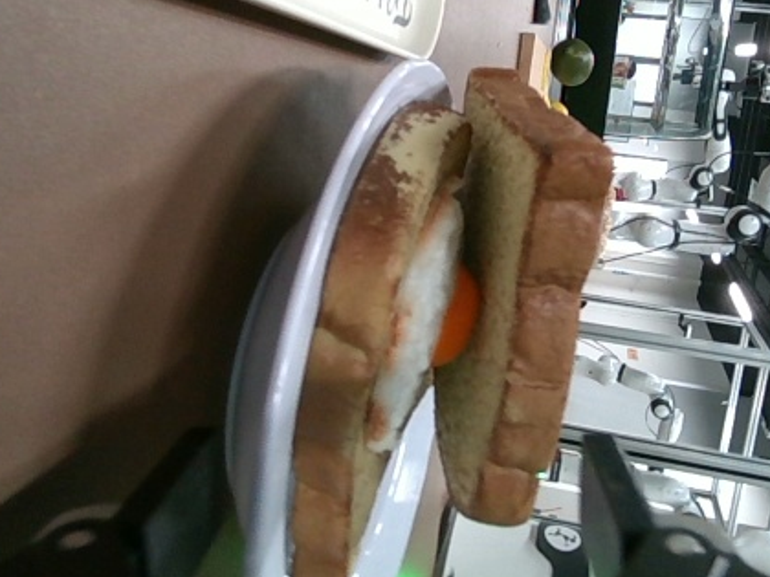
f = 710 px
Q1. Tell me the horizontal and vertical moves to align the end effector with the sandwich at (464, 251). I need it in cm. Number only. Count right and up as positive.
A1. (1.6, 4.2)

